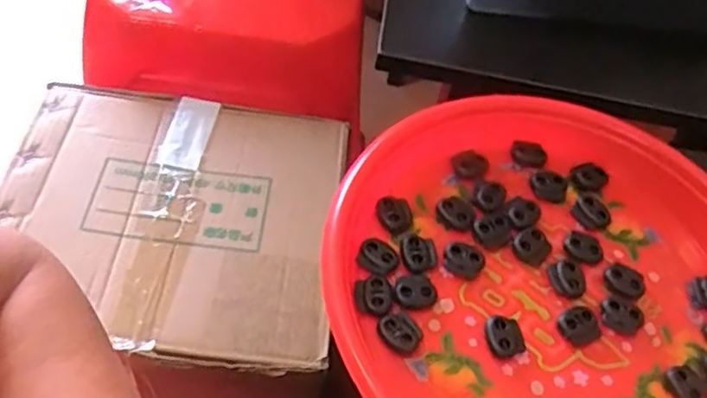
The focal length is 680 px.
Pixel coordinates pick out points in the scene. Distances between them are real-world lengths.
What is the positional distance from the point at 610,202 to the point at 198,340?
364mm

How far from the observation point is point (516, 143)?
40.8 cm

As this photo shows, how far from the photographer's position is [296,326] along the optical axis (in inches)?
23.87

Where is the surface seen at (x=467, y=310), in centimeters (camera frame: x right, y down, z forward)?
(5.8, 5.6, 34.5)

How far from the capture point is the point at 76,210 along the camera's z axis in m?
0.64

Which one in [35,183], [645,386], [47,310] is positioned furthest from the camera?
[35,183]

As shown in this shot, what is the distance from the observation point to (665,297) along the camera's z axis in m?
0.36

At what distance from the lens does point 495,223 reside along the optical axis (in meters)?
0.37

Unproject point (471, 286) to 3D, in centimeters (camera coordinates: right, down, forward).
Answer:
(6.1, 4.5, 35.2)

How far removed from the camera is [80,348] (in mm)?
292

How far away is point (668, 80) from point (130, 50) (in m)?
0.57

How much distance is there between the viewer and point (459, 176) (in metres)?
0.39

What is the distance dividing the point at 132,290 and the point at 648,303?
0.43 metres

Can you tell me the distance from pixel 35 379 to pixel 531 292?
236 mm

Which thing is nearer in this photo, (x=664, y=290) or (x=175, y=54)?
(x=664, y=290)

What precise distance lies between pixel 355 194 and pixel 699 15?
1.062 ft

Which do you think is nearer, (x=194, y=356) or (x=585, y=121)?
(x=585, y=121)

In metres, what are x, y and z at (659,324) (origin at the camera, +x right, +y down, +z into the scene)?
(0.160, 0.066, 0.355)

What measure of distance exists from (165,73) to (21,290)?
0.54 m

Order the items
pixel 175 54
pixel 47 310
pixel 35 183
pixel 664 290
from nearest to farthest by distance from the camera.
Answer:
pixel 47 310 → pixel 664 290 → pixel 35 183 → pixel 175 54

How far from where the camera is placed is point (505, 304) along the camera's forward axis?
35.0 cm

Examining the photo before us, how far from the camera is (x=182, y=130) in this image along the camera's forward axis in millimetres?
718

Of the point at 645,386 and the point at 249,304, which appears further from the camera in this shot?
the point at 249,304
